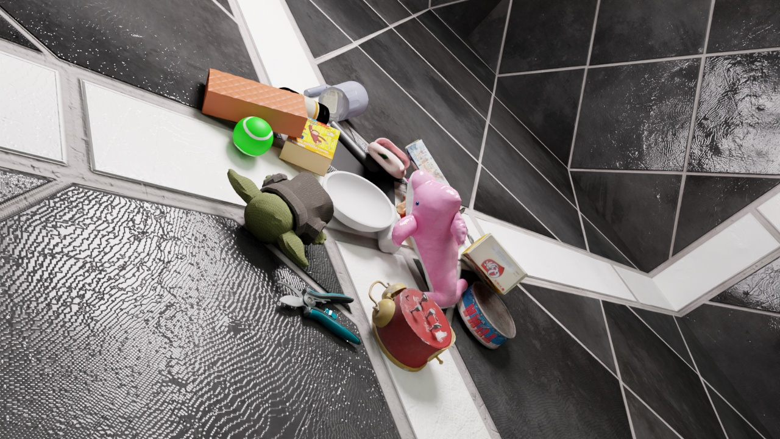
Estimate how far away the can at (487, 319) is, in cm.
110.5
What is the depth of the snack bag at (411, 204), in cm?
132.6
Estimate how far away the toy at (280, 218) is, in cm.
84.8
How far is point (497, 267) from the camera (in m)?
1.127
